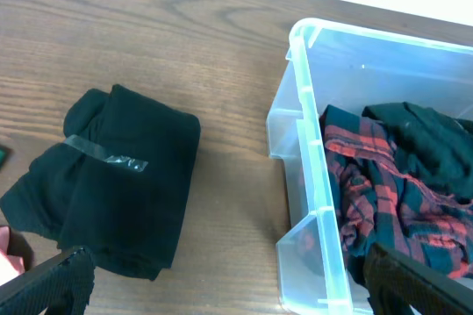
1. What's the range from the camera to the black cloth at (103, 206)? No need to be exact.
approx. 0.24 metres
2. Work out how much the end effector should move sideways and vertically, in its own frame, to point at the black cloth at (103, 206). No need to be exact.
0.10 metres left and 0.07 metres down
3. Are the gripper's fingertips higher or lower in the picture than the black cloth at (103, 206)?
lower
